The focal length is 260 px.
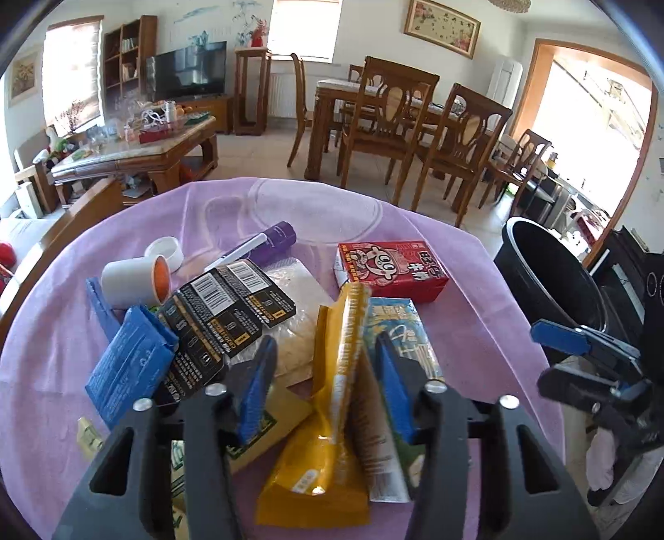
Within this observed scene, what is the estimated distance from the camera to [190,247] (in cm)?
22.7

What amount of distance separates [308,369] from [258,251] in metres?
0.105

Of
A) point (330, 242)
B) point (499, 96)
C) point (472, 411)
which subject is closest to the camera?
point (472, 411)

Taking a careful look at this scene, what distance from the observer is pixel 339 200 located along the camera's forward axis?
0.303 m

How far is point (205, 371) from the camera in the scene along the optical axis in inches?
4.78

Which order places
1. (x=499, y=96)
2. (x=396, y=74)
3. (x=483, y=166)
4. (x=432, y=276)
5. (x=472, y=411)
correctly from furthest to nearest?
(x=499, y=96) → (x=483, y=166) → (x=396, y=74) → (x=432, y=276) → (x=472, y=411)

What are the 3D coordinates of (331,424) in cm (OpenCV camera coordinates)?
(0.2, 6.0, 9.4)

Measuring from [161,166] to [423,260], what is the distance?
1.542m

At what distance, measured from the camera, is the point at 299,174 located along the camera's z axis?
191.1 cm

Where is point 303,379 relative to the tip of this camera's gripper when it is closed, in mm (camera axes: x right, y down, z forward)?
(-13, 24, 11)

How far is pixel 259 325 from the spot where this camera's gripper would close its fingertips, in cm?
3.9

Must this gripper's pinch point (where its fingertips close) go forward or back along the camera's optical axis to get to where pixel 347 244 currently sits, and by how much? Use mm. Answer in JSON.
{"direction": "forward", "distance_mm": 67}

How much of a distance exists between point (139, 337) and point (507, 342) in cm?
29.2

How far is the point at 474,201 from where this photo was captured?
220.9 centimetres

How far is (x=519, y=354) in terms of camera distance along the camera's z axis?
187mm

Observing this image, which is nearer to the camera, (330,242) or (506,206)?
(330,242)

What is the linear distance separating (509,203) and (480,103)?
1.885 m

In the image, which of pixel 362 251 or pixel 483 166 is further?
pixel 483 166

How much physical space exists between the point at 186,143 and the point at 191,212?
1491 millimetres

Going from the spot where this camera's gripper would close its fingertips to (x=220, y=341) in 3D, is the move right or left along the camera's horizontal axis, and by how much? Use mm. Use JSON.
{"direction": "left", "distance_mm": 57}

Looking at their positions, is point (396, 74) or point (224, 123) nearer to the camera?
point (396, 74)

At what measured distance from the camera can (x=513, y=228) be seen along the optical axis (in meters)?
0.351

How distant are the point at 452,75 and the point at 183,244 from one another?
3.606 m

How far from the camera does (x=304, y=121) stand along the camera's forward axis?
1.700m

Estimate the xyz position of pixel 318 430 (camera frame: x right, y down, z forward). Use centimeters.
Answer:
(-0.3, 6.5, 9.6)

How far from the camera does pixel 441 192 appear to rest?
212.4 centimetres

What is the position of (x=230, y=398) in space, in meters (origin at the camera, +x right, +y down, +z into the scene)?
(-0.030, 0.038, 0.070)
